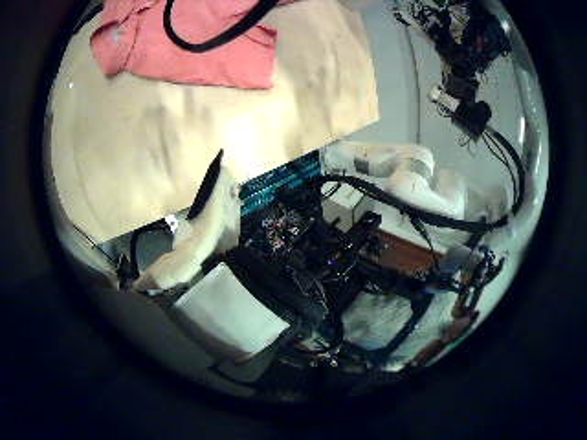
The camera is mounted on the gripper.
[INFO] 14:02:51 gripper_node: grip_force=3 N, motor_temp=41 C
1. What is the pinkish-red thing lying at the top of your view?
A folded garment, probably a shirt
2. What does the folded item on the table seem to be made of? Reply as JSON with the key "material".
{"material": "fabric"}
3. Along the viewing direction, how far away is the shirt at (206, 66)? Use a full sentence.
Measured from the camera, the shirt at (206, 66) is 0.187 metres away.
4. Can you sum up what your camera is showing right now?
A round fisheye view of a cluttered robot workspace, with a folded piece of cloth on a pale table, white robot arm parts, and lots of dark equipment and cables.
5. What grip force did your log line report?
3 N
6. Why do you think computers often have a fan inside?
A fan moves air over the hot parts so they don't overheat.
